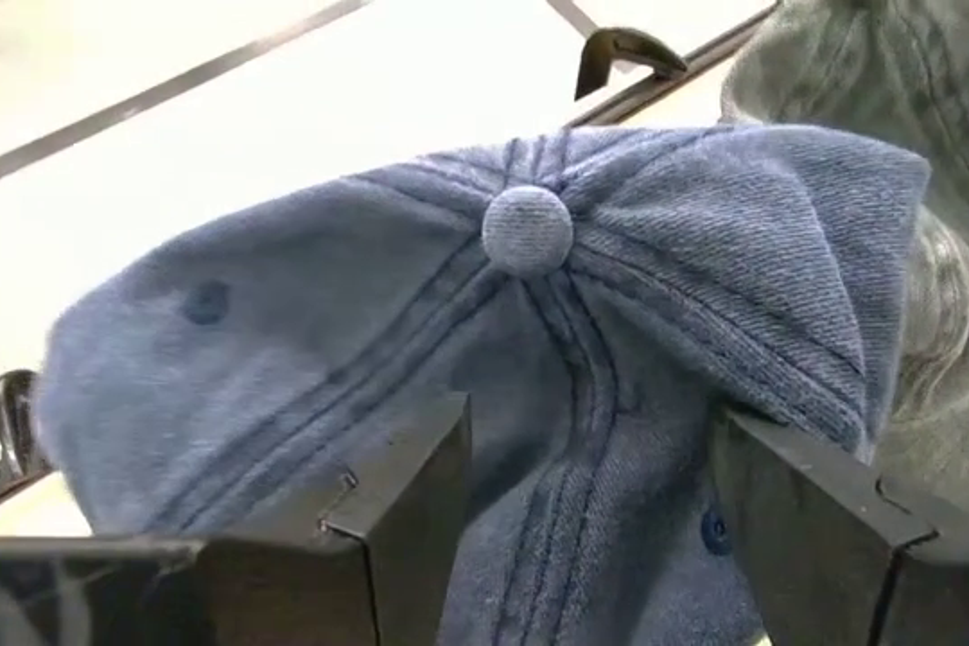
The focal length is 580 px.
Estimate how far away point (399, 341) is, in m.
0.116
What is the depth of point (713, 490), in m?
0.104
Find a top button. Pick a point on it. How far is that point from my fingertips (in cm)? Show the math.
Where the fingertips would meet: pixel (591, 429), depth ≈ 11.0 cm
Top button: pixel (528, 228), depth ≈ 10.5 cm
Ahead = object depth − fingertip depth = 10.5 − 11.0 = -0.5 cm
Right of the fingertips ≈ -1.2 cm
Down from the fingertips ≈ -3.7 cm
Total distance = √(ahead² + right² + down²) = √((-0.5)² + (-1.2)² + (-3.7)²) = 3.9 cm
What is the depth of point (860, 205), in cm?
10.8
